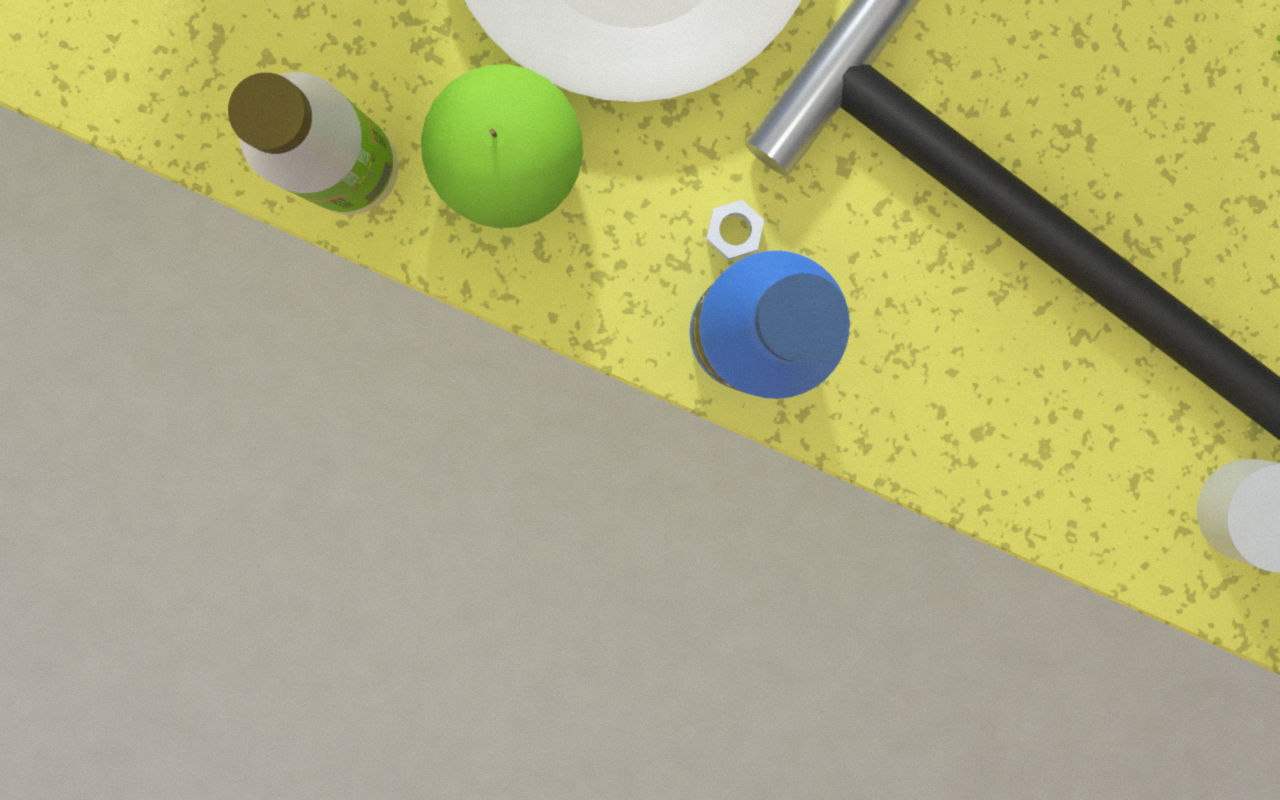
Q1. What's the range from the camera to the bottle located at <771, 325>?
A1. Roughly 0.453 m.

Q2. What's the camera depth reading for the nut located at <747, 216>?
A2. 0.669 m, roughly.

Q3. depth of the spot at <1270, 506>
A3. Maybe 0.650 m.

